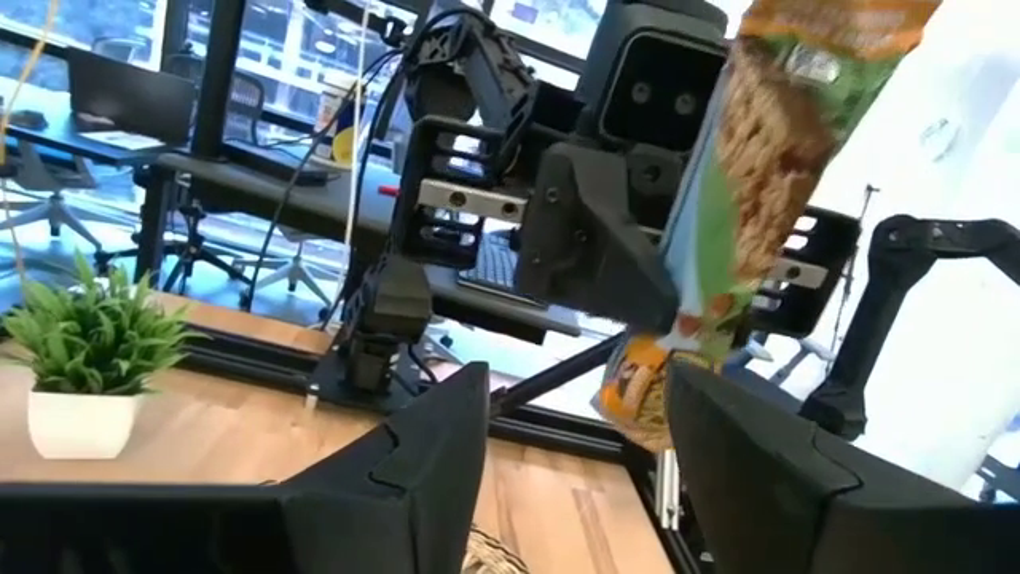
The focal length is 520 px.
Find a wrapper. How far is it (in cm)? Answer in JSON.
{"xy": [819, 50], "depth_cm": 11.8}
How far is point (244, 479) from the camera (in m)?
0.469
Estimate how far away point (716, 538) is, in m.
0.082
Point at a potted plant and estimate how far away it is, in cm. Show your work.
Position in the image: (101, 337)
Endpoints: (30, 434), (128, 282)
Apparent size = √((128 - 30)² + (434 - 282)²) = 181 px
Real size ≈ 13.9 cm
Depth = focal length · real size / apparent size = 520 · 13.9 / 181 = 39.9 cm
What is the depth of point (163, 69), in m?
2.906
